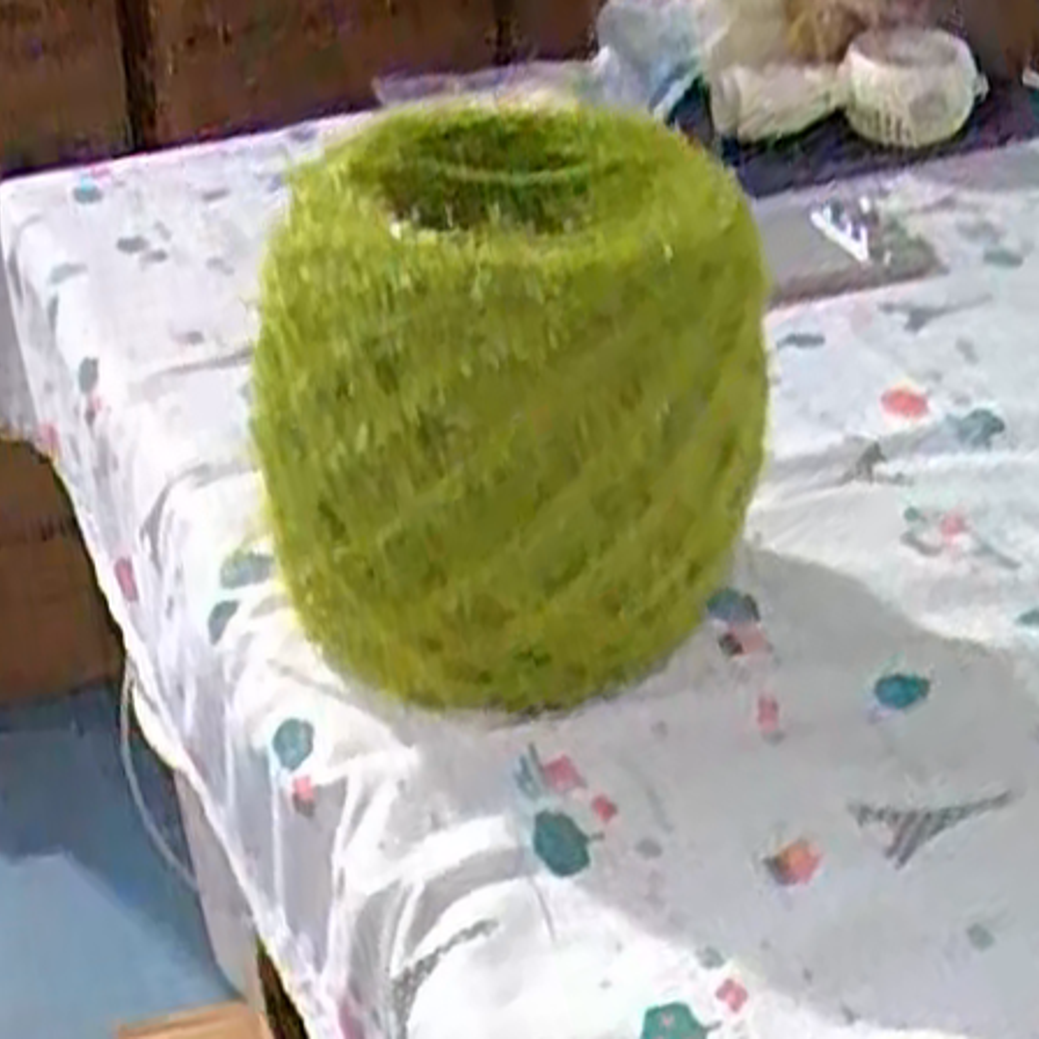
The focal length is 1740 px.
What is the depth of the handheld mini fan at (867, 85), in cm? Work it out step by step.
Edge pixels: (710, 101), (986, 85)
Physical size ≈ 14.1 cm
Apparent size = √((986 - 710)² + (101 - 85)²) = 276 px
Depth = focal length × physical size / apparent size = 1740 × 14.1 / 276 = 88.9 cm
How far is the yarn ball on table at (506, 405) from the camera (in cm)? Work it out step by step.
Edge pixels: (506, 102), (506, 713)
Physical size ≈ 19.7 cm
Apparent size = 713 - 102 = 611 px
Depth = focal length × physical size / apparent size = 1740 × 19.7 / 611 = 56.1 cm
